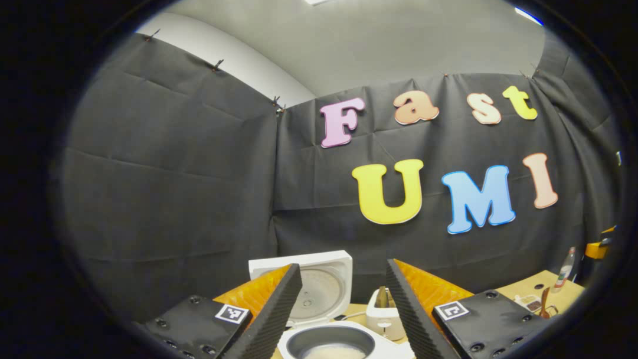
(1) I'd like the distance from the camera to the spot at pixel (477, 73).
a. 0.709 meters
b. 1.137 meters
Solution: a
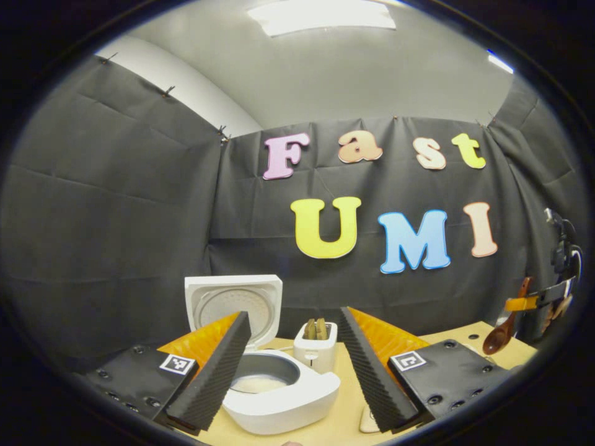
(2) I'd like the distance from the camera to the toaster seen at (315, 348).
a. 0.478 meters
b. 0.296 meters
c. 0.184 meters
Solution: a
